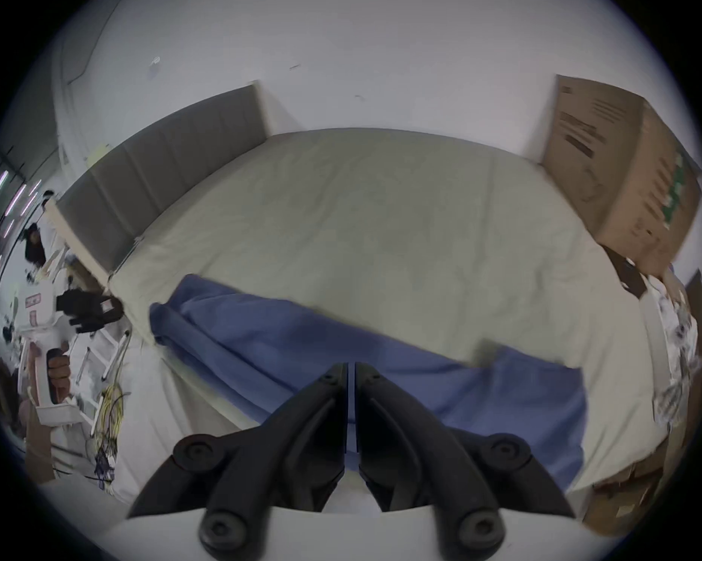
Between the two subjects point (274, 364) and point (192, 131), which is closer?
point (274, 364)

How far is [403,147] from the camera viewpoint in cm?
67.1

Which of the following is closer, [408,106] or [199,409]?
[199,409]

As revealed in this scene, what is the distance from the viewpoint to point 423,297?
0.973 feet

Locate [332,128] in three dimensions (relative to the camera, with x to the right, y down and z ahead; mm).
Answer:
(-98, -805, 943)

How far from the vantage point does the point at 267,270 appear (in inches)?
14.04

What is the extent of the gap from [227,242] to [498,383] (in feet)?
1.801

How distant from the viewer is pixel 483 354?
0.234 m

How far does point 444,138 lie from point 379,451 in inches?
41.95

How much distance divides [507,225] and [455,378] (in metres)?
0.359

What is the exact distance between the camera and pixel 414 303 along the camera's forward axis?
292mm

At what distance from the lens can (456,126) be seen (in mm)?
740

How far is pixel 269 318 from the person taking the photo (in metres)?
0.282

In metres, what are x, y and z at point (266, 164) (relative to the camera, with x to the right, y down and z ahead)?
(-0.327, -0.447, 0.703)

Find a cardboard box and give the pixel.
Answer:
(634,165)

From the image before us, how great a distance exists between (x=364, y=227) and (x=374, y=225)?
19mm

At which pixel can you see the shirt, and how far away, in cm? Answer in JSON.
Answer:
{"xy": [340, 347], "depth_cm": 25.3}

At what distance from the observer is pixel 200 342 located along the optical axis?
0.259 metres

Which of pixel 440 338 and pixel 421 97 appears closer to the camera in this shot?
pixel 440 338
